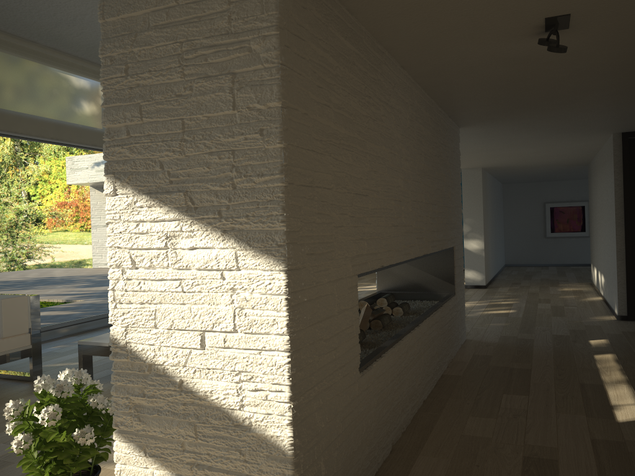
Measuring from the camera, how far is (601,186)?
6992 millimetres

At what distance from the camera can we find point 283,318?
1648 millimetres

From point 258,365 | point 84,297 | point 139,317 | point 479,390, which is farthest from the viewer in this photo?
point 84,297

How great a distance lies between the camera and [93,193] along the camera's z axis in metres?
6.33

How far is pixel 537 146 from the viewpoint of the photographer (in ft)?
21.5

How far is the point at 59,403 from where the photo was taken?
2.00m

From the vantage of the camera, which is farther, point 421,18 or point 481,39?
point 481,39

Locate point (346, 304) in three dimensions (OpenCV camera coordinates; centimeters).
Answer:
(11, 28, 210)

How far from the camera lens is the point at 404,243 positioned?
2.97 metres

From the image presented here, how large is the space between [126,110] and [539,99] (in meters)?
3.15

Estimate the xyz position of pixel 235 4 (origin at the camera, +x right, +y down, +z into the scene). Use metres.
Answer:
(-0.25, -0.70, 1.69)

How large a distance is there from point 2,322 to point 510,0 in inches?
148

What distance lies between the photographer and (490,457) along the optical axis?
252 cm

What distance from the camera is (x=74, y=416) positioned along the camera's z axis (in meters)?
2.09

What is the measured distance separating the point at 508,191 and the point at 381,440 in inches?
452

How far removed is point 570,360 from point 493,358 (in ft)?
1.85

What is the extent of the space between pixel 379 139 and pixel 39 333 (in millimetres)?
3102

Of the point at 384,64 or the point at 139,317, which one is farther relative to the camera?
the point at 384,64

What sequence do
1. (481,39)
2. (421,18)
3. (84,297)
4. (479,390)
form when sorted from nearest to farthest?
(421,18) < (481,39) < (479,390) < (84,297)

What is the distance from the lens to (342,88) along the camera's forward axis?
2.13 meters

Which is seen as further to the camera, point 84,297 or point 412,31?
point 84,297

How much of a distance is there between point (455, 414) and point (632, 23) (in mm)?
2164

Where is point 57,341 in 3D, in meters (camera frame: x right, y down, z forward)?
(-2.67, 1.14, 5.66)
